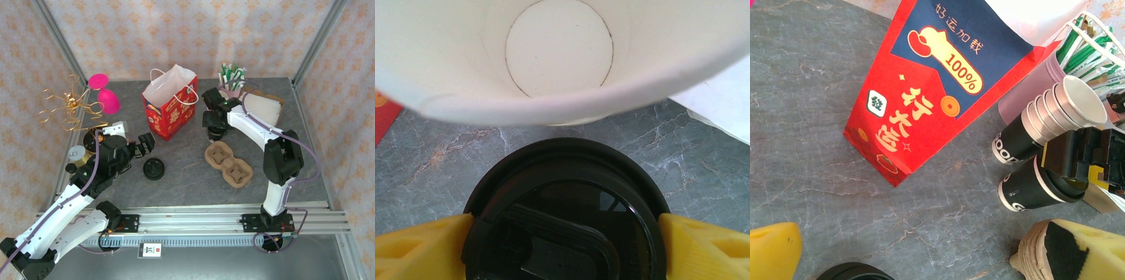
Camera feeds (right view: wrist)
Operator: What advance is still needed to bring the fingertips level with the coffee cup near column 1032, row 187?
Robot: about 9.4 in
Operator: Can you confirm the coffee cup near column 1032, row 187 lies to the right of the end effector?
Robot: yes
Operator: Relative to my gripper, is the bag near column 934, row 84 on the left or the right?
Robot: right
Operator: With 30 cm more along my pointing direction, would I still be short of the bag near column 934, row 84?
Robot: no
